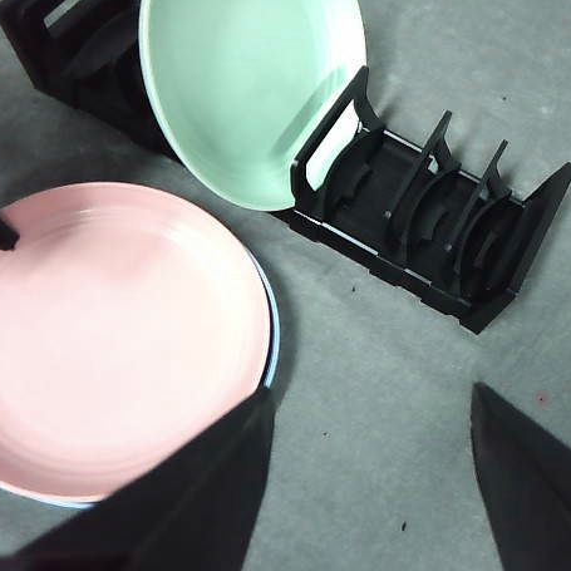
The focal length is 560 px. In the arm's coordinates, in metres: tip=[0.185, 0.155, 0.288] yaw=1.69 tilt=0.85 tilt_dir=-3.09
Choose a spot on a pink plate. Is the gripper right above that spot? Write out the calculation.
Pink plate: at (117, 331)
Where the gripper would land: (338, 510)
Error right in the image: about -0.152 m
Error up in the image: about 0.108 m
Image right, in the arm's axes = (cos(yaw), sin(yaw)) = (cos(1.69), sin(1.69)) = (-0.119, 0.993)
Image up, in the arm's axes = (-sin(yaw), cos(yaw)) = (-0.993, -0.119)
Move = error right * image right + error up * image up = -0.152 * (-0.119, 0.993) + 0.108 * (-0.993, -0.119) = (-0.089, -0.164) m
New position = tip + move = (0.185, 0.155) + (-0.089, -0.164) = (0.096, -0.009) m
Distance to move = sqrt((-0.089)^2 + (-0.164)^2) = 0.187 m
Lined up (within 0.02 m)? 0.187 >= 0.02, so no
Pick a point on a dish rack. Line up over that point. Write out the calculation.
Dish rack: at (449, 254)
Where the gripper would land: (338, 510)
Error right in the image: about 0.068 m
Error up in the image: about 0.152 m
Image right, in the arm's axes = (cos(yaw), sin(yaw)) = (cos(1.69), sin(1.69)) = (-0.119, 0.993)
Image up, in the arm's axes = (-sin(yaw), cos(yaw)) = (-0.993, -0.119)
Move = error right * image right + error up * image up = 0.068 * (-0.119, 0.993) + 0.152 * (-0.993, -0.119) = (-0.159, 0.049) m
New position = tip + move = (0.185, 0.155) + (-0.159, 0.049) = (0.026, 0.204) m
Distance to move = sqrt((-0.159)^2 + 0.049^2) = 0.166 m
Lined up to begin with (within 0.02 m)? 0.166 >= 0.02, so no
